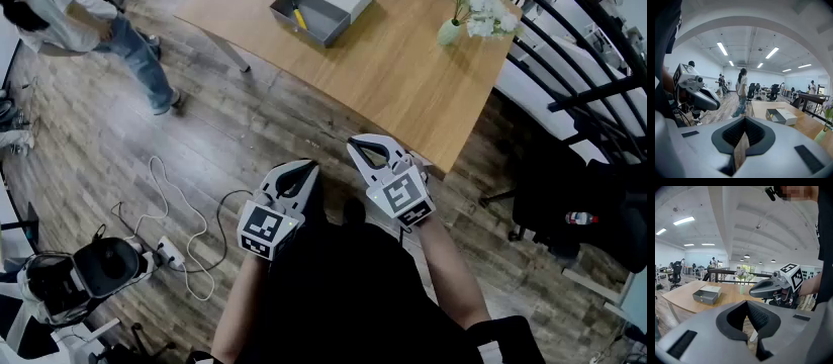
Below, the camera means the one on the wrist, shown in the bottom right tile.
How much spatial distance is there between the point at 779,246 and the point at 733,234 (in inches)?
164.82

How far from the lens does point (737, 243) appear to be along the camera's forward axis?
452.1 cm

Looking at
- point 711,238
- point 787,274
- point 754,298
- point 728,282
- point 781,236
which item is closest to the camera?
point 787,274

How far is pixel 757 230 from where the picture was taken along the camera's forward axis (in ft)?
9.031

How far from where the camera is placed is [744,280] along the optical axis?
2.189 feet

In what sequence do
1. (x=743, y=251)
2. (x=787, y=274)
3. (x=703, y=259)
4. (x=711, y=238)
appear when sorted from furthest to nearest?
(x=743, y=251) → (x=703, y=259) → (x=711, y=238) → (x=787, y=274)

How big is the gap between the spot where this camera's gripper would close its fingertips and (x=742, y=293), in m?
0.633

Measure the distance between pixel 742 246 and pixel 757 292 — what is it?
5.614 metres

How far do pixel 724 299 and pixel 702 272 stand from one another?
2619mm

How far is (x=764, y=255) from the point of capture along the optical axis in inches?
231.31

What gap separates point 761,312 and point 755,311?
0.049ft

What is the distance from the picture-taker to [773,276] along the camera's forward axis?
0.204m

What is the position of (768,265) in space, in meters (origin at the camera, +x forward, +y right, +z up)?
(6.312, 3.105, 1.287)

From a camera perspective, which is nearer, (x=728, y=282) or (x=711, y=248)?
(x=728, y=282)

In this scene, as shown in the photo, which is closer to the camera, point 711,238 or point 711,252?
point 711,238

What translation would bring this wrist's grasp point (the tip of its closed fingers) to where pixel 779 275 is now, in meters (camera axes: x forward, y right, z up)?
(0.066, 0.118, 0.050)

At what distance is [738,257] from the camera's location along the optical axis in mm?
6257

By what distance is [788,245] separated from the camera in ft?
11.235

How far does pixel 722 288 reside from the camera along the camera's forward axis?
79.0cm

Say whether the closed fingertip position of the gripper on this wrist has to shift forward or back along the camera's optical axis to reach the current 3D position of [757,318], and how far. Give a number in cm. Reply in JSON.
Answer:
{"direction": "back", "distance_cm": 4.2}

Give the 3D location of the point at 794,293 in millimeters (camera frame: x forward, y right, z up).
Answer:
(128, 167, -63)

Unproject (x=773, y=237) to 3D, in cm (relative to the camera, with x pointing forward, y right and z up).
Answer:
(315.8, 217.0, 286.0)

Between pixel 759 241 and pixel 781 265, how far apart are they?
13.009ft

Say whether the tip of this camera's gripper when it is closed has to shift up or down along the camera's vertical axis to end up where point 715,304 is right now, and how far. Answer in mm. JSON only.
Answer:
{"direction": "down", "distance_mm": 222}

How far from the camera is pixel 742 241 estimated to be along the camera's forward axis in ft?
13.613

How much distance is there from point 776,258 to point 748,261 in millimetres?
3511
